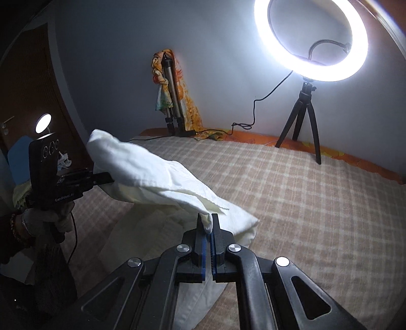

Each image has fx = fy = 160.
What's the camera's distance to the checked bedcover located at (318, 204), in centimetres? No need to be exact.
26

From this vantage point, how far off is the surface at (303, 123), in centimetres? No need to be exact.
40

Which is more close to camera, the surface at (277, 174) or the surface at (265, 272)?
surface at (265, 272)

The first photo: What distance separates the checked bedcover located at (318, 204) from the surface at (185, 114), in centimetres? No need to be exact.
51

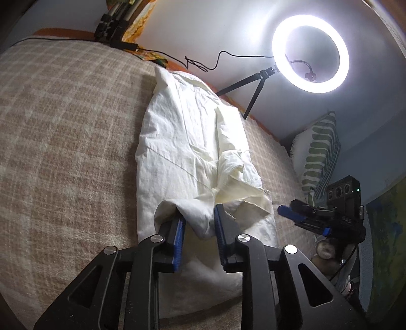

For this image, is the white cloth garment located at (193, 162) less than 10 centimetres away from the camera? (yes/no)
No.

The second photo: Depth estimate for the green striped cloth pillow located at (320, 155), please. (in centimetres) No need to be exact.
70

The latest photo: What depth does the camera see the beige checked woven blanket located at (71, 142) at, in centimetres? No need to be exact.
12

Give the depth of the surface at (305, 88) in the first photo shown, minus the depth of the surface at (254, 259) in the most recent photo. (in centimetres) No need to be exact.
22

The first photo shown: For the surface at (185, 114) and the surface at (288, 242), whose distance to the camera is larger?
surface at (185, 114)

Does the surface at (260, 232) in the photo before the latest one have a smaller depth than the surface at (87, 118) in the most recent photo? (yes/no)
No.

